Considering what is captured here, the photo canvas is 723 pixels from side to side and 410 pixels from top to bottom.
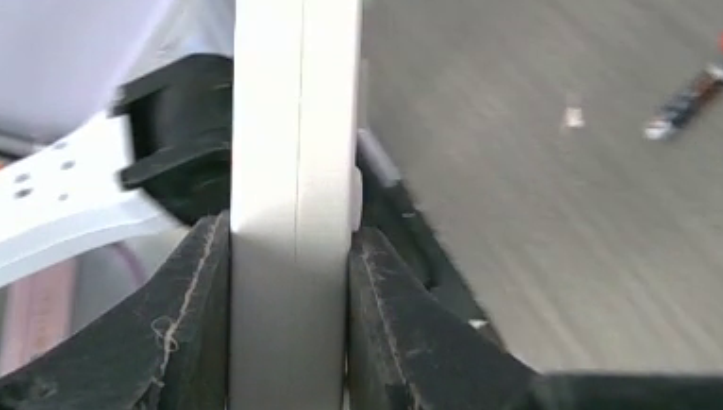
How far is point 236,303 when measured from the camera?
127 millimetres

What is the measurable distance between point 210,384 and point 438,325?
0.106ft

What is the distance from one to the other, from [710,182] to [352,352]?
0.280m

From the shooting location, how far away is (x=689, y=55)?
37.7 centimetres

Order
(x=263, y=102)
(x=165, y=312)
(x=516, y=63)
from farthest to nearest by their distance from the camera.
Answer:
(x=516, y=63) → (x=263, y=102) → (x=165, y=312)

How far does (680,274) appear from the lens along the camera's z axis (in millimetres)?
363

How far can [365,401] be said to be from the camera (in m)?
0.104

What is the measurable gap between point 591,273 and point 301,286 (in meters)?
0.291

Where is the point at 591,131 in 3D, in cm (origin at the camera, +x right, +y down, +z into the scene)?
(11.2, -3.7, 40.6)

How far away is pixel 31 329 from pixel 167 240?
16.9 cm

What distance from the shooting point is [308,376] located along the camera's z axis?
12.8 cm

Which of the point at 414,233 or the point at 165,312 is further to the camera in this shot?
the point at 414,233

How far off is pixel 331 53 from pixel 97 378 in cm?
6.1

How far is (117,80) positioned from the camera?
77.0 cm

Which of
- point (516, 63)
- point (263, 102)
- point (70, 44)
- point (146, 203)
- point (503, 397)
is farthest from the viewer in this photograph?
point (70, 44)

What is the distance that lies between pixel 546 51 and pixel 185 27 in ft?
1.245

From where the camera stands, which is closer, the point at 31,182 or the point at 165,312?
the point at 165,312

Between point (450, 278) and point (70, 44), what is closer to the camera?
point (450, 278)

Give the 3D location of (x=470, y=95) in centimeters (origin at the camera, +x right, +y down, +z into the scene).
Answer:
(6.1, -6.2, 46.4)

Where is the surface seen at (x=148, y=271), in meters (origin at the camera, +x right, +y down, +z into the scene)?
(-0.178, 0.054, 0.674)

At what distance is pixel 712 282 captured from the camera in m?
0.353

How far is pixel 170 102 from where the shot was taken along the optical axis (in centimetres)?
41.7

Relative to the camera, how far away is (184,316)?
0.312ft
